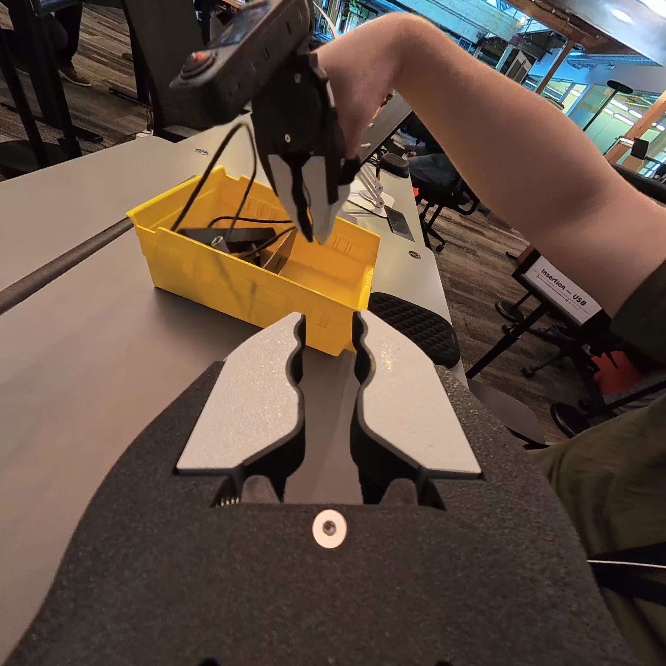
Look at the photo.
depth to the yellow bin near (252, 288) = 33cm
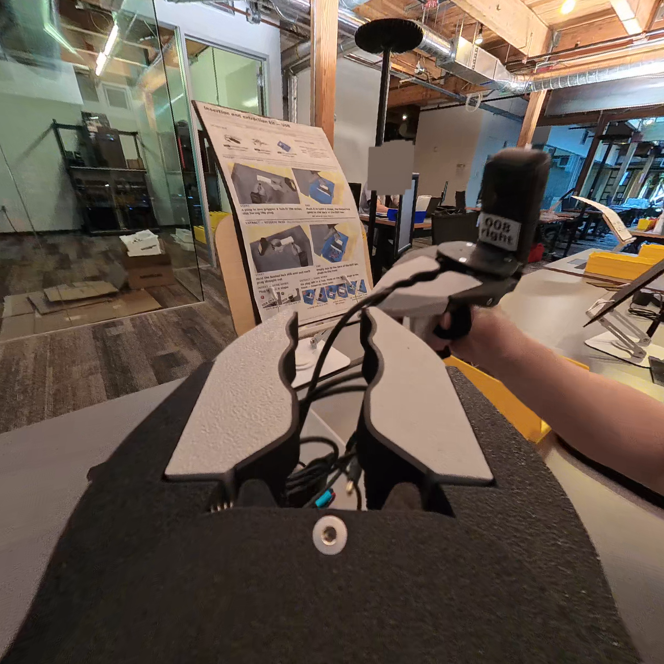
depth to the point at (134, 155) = 481cm
